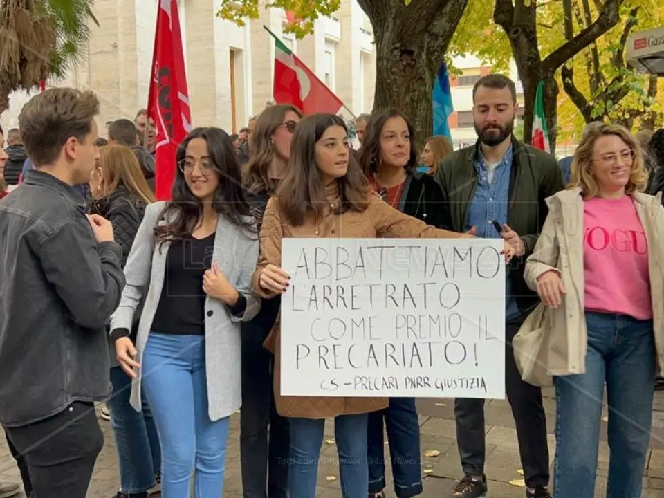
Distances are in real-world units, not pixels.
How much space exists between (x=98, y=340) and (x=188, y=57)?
614cm

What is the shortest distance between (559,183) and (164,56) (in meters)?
2.41

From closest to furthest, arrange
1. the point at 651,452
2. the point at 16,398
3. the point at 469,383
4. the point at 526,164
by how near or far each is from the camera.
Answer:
1. the point at 16,398
2. the point at 469,383
3. the point at 526,164
4. the point at 651,452

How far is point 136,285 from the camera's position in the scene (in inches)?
123

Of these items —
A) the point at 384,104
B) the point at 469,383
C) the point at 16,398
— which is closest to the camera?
the point at 16,398

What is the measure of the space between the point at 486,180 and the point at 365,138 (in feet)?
2.19

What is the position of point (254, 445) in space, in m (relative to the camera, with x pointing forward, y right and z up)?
(3.25, -0.36, -0.90)

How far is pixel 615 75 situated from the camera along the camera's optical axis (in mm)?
15957

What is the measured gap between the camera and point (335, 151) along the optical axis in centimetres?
301

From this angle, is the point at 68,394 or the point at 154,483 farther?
the point at 154,483

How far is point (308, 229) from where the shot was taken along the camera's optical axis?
3.01 m

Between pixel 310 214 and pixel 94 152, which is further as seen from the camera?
pixel 310 214

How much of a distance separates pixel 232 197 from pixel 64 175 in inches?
33.3

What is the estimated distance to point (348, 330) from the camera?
2.96 metres

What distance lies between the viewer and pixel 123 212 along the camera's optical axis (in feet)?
12.3

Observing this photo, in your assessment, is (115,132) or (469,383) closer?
(469,383)

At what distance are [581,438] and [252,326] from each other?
1542mm

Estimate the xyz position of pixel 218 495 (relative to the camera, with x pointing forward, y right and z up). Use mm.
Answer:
(3066, -486, -1062)

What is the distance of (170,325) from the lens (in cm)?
302

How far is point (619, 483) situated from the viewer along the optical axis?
3118mm

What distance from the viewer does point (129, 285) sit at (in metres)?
3.12

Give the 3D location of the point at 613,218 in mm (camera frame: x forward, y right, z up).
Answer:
(3013, 1210, 132)

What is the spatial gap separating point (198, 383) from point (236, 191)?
85 centimetres
